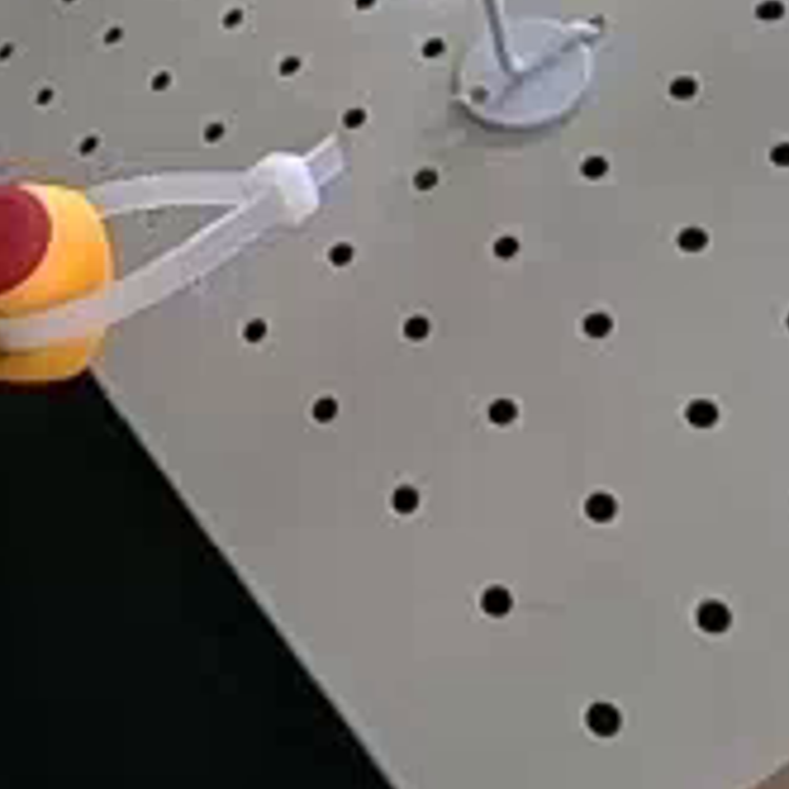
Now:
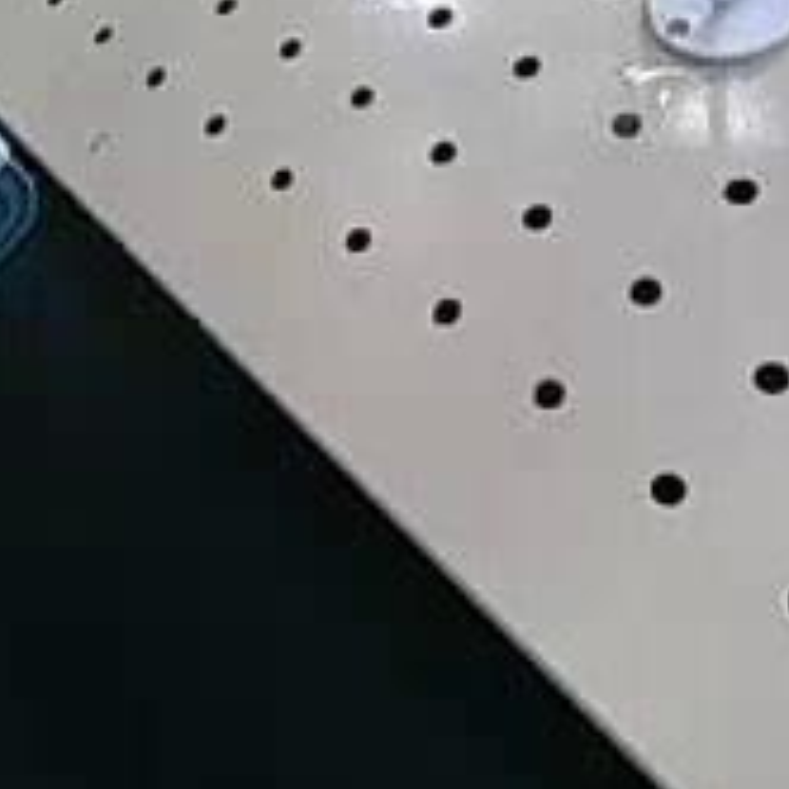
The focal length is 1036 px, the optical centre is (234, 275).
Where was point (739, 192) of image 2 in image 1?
[504, 248]
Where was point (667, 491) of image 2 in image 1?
[408, 501]
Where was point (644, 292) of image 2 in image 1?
[415, 328]
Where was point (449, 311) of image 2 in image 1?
[259, 330]
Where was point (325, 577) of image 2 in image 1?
[138, 553]
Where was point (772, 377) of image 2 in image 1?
[505, 411]
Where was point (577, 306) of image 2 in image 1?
[359, 336]
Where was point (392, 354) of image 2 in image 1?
[205, 364]
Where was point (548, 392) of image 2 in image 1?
[328, 408]
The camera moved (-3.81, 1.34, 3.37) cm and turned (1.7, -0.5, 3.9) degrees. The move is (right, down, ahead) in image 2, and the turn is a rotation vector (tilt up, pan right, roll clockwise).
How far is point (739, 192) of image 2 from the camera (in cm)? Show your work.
Match in image 1: (504, 248)
Lens distortion: small
With the camera's turn undone = (504, 248) rotated by (-1.7, 0.5, -3.9) degrees = (512, 260)
Parallax in x = 512 − 739 = -227 px
Pixels from centre = 512 − 234 = 278 px
Depth = (focal length × move right − pixels from centre × move ahead) ÷ parallax = (1036 × (-3.81) − 278 × 3.37) ÷ (-227) = (-3947.16 − 936.86) ÷ (-227) = -4884.02 ÷ (-227) = 21.5 cm
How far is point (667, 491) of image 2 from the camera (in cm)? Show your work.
Match in image 1: (408, 501)
Lens distortion: small
With the camera's turn undone = (408, 501) rotated by (-1.7, 0.5, -3.9) degrees = (435, 521)
Parallax in x = 435 − 667 = -232 px
Pixels from centre = 435 − 234 = 201 px
Depth = (focal length × move right − pixels from centre × move ahead) ÷ parallax = (1036 × (-3.81) − 201 × 3.37) ÷ (-232) = (-3947.16 − 677.37) ÷ (-232) = -4624.53 ÷ (-232) = 19.9 cm
